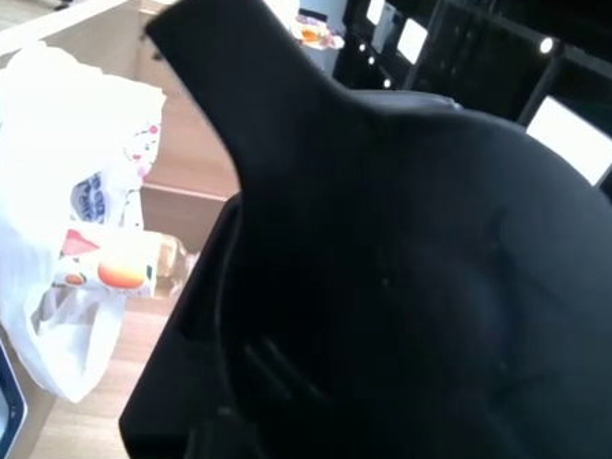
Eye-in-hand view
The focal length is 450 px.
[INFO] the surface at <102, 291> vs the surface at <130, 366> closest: The surface at <102, 291>
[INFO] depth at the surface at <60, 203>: 0.310 m
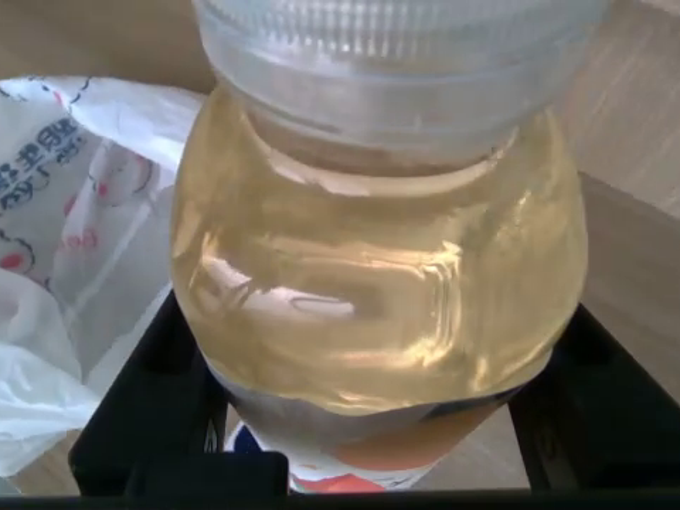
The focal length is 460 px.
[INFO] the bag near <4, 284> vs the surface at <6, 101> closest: The bag near <4, 284>
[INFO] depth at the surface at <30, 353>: 0.273 m
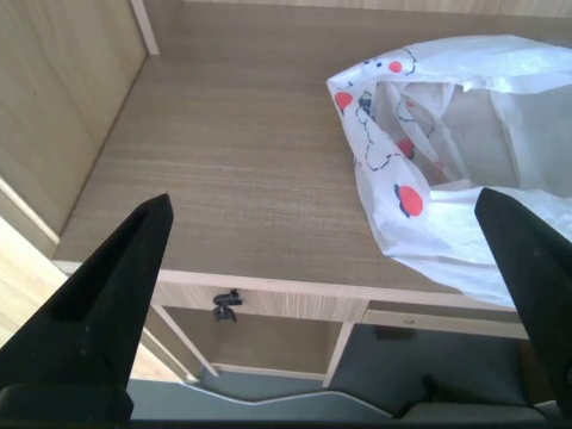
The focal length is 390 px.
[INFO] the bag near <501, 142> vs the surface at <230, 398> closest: The bag near <501, 142>
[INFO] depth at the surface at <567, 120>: 0.429 m
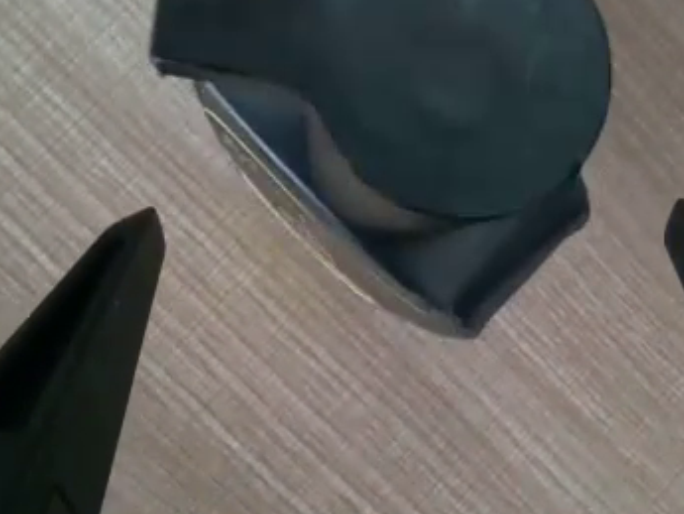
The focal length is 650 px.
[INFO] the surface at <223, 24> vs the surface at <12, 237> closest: The surface at <223, 24>
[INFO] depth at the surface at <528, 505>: 0.201 m
